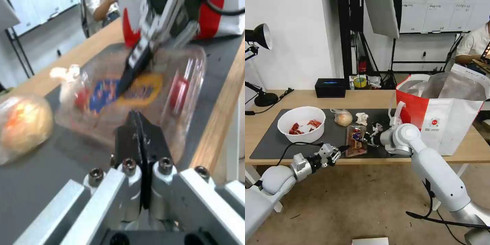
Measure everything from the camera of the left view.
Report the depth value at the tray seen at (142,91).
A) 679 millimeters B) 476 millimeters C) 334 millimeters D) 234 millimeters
D
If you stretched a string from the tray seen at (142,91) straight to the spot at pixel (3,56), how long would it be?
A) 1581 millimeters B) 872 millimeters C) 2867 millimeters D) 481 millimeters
C
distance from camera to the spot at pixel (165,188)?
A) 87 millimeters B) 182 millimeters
A
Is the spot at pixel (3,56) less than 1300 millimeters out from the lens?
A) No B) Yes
A
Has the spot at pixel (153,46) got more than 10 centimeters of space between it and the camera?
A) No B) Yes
B
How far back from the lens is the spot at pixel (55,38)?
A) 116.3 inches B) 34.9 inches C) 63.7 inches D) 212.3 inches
A
